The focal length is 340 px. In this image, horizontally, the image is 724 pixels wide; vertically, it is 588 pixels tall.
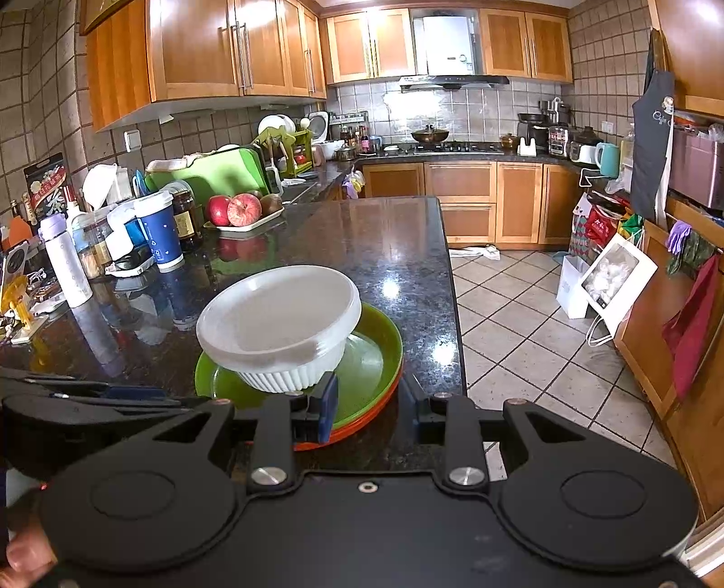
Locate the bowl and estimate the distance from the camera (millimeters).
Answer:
[281, 321], 305 millimeters

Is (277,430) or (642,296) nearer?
(277,430)

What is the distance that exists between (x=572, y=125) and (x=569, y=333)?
2.009 m

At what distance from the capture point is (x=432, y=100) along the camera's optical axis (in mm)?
2829

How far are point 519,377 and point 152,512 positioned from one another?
1.787 metres

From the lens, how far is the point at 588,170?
1.918 metres

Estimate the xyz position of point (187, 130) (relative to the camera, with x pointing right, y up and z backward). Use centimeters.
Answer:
(-95.1, 86.5, -140.2)

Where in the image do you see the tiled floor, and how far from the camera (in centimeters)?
(521, 325), 194.8 centimeters

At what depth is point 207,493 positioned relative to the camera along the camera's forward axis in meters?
0.047

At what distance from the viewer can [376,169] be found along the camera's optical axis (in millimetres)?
2694

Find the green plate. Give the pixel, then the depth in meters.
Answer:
(376,357), 0.310 meters

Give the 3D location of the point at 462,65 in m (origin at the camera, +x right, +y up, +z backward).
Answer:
(0.789, 2.008, -2.338)

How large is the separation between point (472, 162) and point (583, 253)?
1.163 metres

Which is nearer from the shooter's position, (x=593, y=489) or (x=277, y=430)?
(x=593, y=489)

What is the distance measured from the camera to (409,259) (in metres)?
0.521

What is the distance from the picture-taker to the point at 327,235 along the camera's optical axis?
0.649 metres

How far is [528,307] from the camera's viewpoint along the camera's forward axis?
210.7 centimetres

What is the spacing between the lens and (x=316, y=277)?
0.305m

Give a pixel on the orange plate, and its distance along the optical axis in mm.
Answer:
(353, 427), 237 mm

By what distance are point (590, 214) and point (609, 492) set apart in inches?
96.33

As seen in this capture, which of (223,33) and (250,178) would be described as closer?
(250,178)
